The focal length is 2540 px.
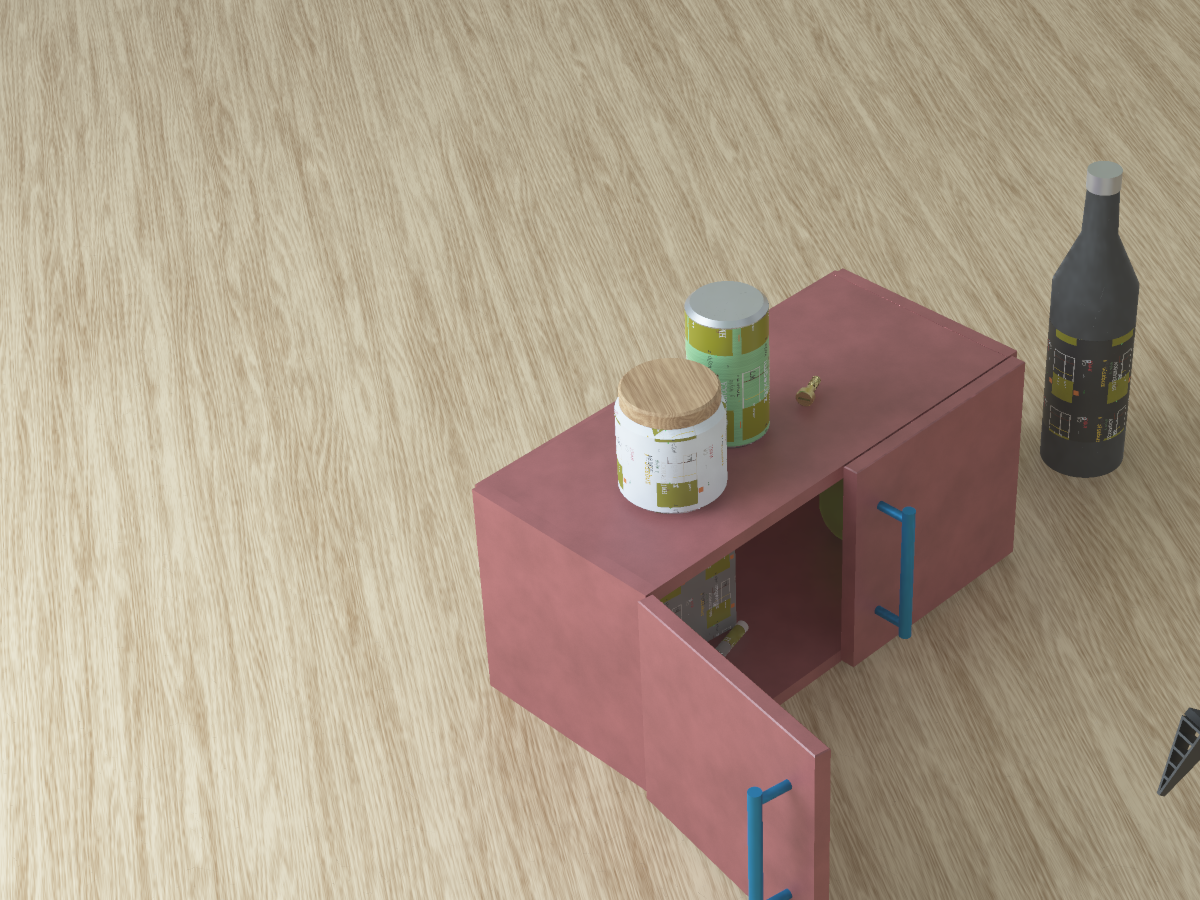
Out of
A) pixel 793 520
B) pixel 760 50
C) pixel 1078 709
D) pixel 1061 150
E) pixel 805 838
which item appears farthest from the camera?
pixel 760 50

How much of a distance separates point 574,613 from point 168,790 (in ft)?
1.19

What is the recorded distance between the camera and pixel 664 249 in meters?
2.67

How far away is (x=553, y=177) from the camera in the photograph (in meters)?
2.80

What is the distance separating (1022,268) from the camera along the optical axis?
2606 millimetres

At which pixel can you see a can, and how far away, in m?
(733, 352), 1.969 m

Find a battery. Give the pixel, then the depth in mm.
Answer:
[732,638], 2121 mm

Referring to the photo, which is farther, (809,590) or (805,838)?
(809,590)

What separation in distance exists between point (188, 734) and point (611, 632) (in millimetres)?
389

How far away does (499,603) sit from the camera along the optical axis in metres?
2.05

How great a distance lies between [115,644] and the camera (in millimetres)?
2185

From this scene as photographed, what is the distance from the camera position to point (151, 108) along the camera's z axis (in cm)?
297.1

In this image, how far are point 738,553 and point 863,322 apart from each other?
233 mm

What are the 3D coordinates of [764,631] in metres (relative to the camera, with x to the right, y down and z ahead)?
(0.139, 0.153, 2.141)

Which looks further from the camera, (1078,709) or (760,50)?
(760,50)

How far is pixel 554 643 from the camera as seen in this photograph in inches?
79.23

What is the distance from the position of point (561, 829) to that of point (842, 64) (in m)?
1.29

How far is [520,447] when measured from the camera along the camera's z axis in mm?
2392

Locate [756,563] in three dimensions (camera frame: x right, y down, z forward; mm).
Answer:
(137, 99, 2216)
